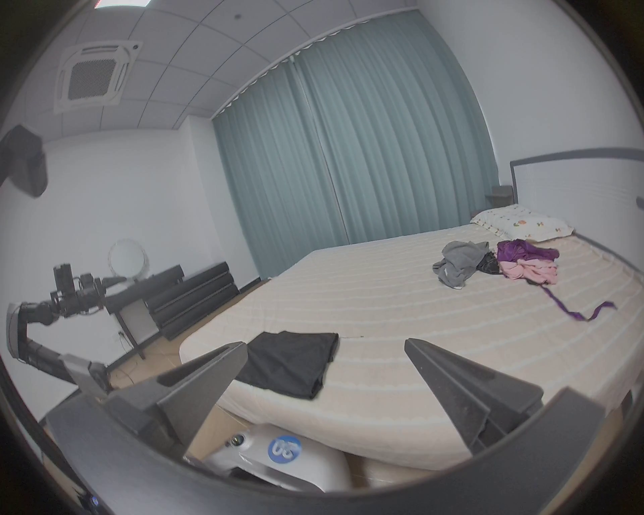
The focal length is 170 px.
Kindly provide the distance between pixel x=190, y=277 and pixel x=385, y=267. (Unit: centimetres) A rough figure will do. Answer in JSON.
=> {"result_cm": 223}
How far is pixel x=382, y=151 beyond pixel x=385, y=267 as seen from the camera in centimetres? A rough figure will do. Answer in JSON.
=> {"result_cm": 59}
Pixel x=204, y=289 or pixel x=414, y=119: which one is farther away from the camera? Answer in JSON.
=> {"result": "pixel x=204, y=289"}
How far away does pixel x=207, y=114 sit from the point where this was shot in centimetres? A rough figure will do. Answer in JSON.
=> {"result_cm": 195}
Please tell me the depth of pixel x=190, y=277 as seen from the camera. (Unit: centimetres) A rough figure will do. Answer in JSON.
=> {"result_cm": 186}
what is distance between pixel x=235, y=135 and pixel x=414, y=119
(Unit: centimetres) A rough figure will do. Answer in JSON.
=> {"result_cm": 234}
